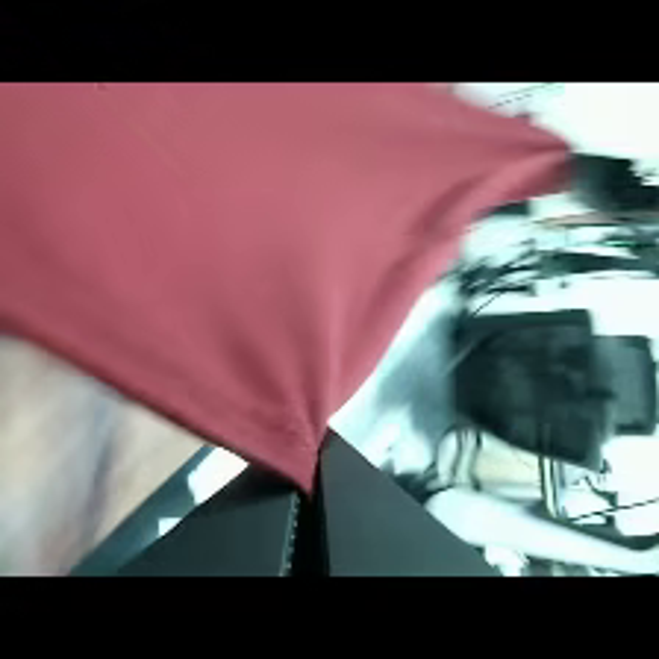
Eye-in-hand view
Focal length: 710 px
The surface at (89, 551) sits 18 in from the camera.
